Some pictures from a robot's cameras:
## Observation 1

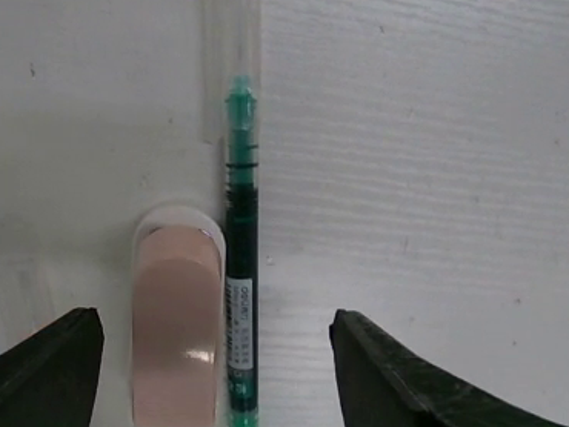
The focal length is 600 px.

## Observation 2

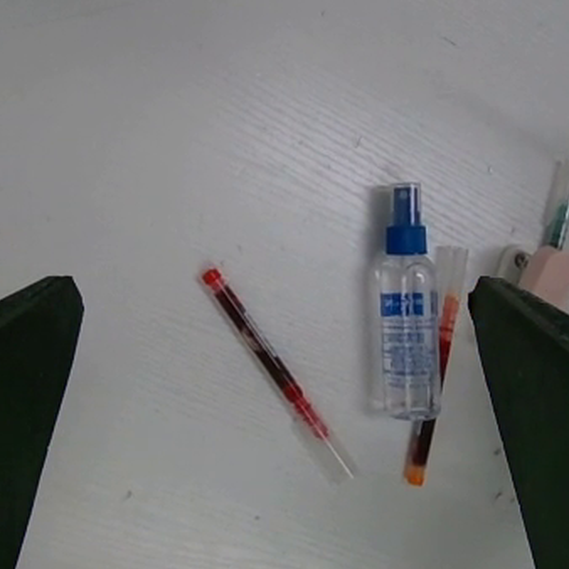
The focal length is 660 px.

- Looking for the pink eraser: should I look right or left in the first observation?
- Left
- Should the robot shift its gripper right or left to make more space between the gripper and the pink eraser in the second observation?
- Left
